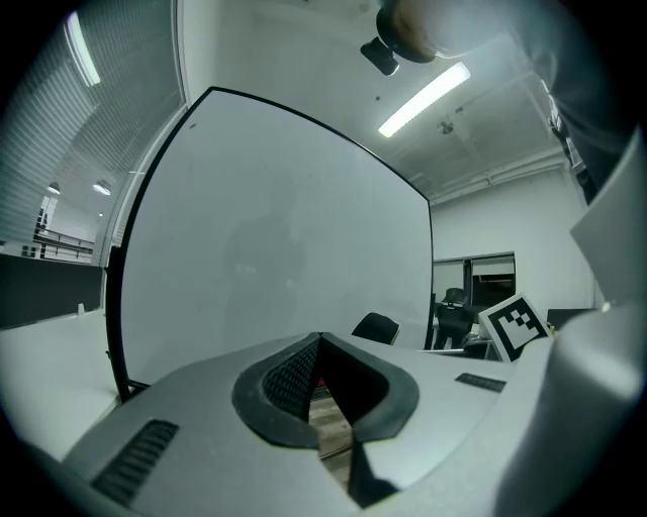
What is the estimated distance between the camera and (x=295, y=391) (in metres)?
0.072

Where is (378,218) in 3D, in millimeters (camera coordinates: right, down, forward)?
(187, -134, 487)

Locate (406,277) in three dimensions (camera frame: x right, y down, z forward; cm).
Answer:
(32.3, 7.3, 54.1)

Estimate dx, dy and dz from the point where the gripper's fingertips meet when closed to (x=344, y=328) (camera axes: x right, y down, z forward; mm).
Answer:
(50, 136, 277)

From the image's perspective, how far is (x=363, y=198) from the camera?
46.2 cm

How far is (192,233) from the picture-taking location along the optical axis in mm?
242

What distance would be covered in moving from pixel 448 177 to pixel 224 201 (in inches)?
117.86

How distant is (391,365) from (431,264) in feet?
2.539

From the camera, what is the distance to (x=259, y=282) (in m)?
0.299

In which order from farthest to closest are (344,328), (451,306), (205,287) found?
(451,306)
(344,328)
(205,287)

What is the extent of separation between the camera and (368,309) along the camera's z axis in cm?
43.3

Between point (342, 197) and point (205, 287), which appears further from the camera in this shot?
point (342, 197)

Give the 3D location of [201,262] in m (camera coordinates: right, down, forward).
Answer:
(-0.232, 0.007, 0.248)

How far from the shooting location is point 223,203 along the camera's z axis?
0.274 metres

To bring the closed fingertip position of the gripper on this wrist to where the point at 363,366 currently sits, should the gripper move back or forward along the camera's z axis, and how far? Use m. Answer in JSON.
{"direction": "back", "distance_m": 0.044}

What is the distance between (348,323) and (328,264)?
17.4 centimetres

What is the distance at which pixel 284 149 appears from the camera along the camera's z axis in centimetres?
34.7

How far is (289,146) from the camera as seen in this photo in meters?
0.354

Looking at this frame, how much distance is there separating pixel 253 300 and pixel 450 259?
2810 millimetres

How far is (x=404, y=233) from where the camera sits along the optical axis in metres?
0.557

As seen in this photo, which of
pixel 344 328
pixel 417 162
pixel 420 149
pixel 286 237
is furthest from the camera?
pixel 417 162

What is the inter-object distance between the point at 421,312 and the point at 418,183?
2.559 meters

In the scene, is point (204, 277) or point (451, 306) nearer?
point (204, 277)

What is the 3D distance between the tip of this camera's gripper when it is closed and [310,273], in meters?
0.249

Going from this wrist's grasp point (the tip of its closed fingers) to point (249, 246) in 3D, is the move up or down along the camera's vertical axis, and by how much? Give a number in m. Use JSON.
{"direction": "up", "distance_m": 0.077}

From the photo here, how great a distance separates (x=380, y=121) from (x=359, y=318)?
7.515 feet
